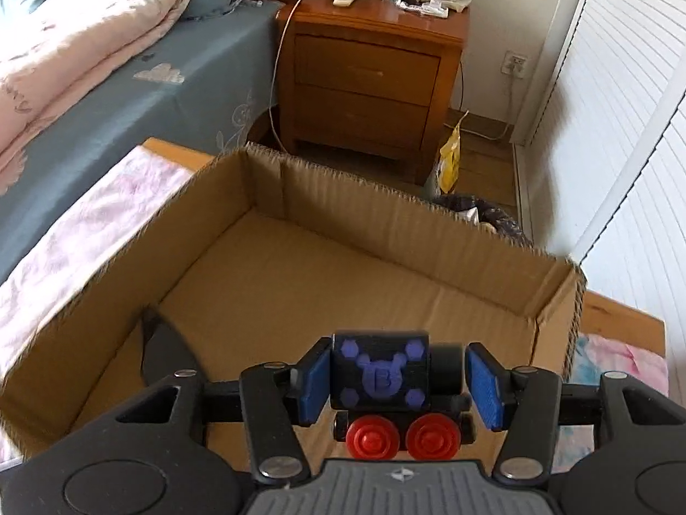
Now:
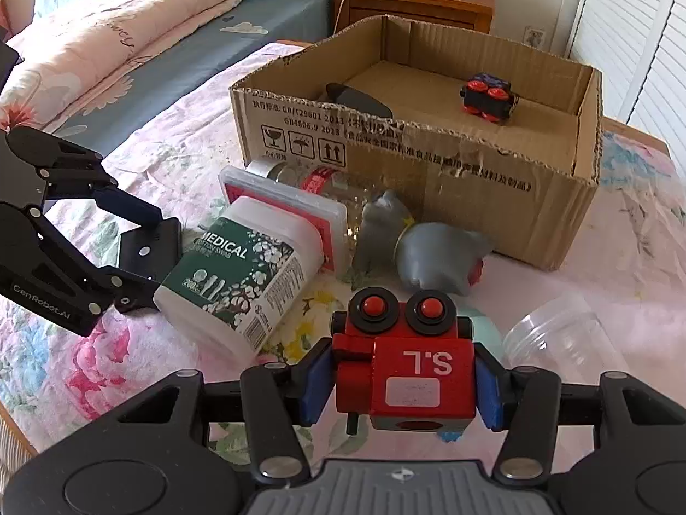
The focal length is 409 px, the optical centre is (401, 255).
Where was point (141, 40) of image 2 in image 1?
[40, 100]
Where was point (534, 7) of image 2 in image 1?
[517, 30]
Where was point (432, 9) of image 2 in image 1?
[391, 38]
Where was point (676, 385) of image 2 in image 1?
out of view
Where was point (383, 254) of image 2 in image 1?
out of view
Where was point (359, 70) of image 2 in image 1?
[206, 246]
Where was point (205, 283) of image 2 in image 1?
out of view
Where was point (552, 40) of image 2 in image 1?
[535, 70]
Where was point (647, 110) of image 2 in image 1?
[643, 208]
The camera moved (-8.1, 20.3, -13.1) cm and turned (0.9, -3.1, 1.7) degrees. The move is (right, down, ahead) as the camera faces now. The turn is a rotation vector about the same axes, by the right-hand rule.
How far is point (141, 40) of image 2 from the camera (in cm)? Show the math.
Same point in image 1: (40, 100)
Lens distortion: too large to triangulate
Depth ~ 65.1 cm
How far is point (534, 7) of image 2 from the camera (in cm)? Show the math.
Same point in image 1: (517, 30)
Lens distortion: too large to triangulate
Depth ~ 127.8 cm
